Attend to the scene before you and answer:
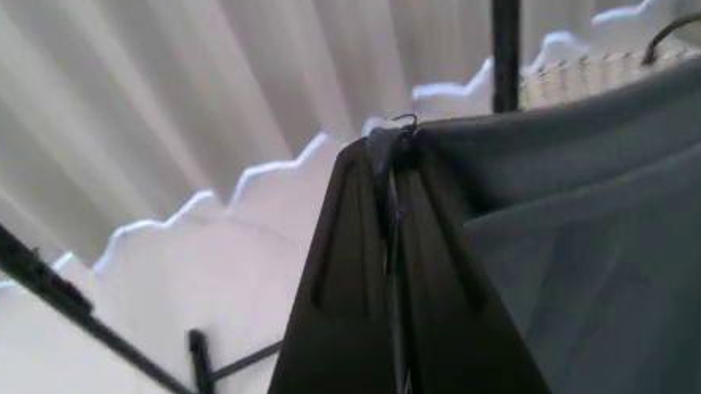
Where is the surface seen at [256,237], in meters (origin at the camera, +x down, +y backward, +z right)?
(0.106, -1.366, -0.249)

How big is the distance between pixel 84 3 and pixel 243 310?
2.486ft

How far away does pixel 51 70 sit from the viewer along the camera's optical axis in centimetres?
107.5

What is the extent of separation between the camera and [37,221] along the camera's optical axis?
126.5 cm

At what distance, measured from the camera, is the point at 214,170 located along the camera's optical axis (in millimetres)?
1393

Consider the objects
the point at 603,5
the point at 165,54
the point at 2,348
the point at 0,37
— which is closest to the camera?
the point at 0,37

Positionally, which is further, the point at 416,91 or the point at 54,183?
the point at 416,91

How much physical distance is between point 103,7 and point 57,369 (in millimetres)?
858

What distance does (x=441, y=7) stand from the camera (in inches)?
52.69

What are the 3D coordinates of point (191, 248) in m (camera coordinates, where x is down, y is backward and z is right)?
(0.139, -1.389, -0.430)

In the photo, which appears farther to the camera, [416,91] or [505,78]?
[416,91]

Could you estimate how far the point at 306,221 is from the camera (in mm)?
1365

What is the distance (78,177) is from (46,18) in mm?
446

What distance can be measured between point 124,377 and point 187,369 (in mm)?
157

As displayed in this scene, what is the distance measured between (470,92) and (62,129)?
1.11 meters

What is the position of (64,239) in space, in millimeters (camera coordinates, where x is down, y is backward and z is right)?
(111, -1330, -751)

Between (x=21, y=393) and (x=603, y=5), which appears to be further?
(x=603, y=5)

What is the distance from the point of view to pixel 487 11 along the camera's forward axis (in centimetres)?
140.3

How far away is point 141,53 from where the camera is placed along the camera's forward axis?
1.12 m

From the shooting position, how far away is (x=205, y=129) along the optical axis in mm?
1329

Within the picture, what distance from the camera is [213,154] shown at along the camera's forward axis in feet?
4.51

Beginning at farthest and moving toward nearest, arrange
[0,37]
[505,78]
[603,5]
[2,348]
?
[603,5] → [2,348] → [0,37] → [505,78]

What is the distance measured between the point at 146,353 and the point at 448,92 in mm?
1085
